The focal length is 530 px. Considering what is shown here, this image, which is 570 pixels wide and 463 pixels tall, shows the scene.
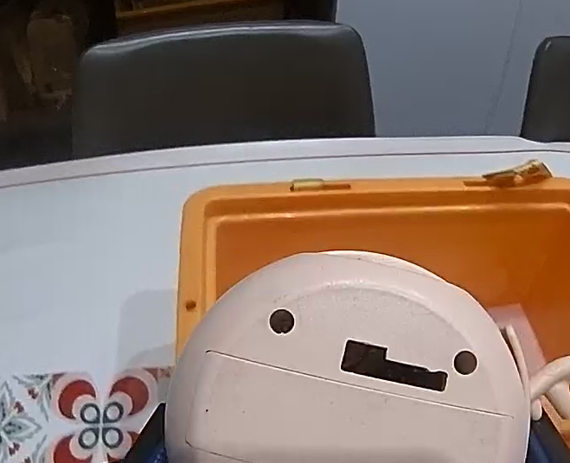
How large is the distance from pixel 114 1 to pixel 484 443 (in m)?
1.10

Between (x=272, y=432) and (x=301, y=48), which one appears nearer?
(x=272, y=432)

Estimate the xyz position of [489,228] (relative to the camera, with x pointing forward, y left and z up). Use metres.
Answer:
(0.366, -0.147, 0.004)

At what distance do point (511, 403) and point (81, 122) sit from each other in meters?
0.62

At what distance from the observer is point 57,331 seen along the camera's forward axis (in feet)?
1.43

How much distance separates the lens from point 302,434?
0.281ft

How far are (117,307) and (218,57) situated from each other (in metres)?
0.33

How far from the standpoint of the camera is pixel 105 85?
604mm

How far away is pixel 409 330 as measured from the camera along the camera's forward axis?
3.55 inches

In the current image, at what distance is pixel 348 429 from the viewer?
0.09 meters

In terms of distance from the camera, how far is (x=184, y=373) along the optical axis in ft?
0.31

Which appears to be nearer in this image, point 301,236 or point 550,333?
point 301,236

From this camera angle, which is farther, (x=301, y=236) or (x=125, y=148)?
(x=125, y=148)

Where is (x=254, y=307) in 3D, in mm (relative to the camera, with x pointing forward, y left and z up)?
(95, 6, -14)

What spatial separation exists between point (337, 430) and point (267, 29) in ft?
2.01

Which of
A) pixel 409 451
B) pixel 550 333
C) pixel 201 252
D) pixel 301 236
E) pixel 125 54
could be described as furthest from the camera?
pixel 125 54

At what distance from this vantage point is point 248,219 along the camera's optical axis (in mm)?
342

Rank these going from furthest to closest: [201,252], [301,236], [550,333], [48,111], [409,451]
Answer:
[48,111] > [550,333] > [301,236] > [201,252] > [409,451]

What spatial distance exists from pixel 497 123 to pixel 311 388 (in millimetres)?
1167

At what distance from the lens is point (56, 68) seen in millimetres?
1056

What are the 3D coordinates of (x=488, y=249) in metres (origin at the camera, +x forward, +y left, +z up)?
(0.382, -0.153, -0.012)

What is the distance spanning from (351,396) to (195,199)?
0.26 m

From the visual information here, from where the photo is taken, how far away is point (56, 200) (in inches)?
22.03
